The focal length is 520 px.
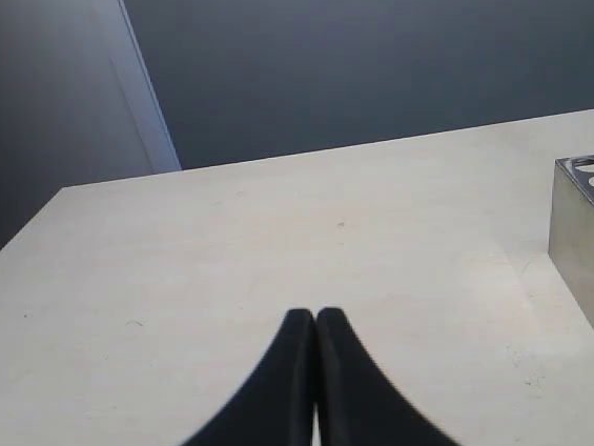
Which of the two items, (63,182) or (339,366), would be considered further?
(63,182)

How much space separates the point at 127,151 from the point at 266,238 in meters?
0.65

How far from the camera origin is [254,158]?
3.602 ft

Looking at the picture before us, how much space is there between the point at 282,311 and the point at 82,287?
0.22 m

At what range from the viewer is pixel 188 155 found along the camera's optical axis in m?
1.10

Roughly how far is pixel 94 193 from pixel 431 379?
552mm

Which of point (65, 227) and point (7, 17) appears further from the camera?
point (7, 17)

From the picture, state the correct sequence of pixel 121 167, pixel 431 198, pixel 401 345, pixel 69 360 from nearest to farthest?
1. pixel 401 345
2. pixel 69 360
3. pixel 431 198
4. pixel 121 167

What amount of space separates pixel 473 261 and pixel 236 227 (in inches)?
10.13

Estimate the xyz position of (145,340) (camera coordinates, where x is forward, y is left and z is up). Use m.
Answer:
(0.440, 0.126, -0.098)

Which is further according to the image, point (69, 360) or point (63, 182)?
point (63, 182)

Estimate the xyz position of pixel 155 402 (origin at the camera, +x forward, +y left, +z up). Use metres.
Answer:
(0.380, 0.102, -0.128)

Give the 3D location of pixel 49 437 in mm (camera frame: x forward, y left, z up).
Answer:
(372, 172, -149)

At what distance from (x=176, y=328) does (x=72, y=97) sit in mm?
759

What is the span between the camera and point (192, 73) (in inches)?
39.37

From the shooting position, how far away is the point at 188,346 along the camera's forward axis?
424 millimetres

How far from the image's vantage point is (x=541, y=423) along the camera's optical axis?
30.7 cm

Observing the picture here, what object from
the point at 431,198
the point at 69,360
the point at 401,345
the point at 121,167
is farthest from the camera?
the point at 121,167

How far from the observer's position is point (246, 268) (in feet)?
1.65

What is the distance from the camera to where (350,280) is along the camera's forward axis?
0.46 m

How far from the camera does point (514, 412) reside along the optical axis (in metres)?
0.32

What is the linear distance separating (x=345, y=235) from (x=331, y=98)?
565 mm

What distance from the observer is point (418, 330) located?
389 millimetres
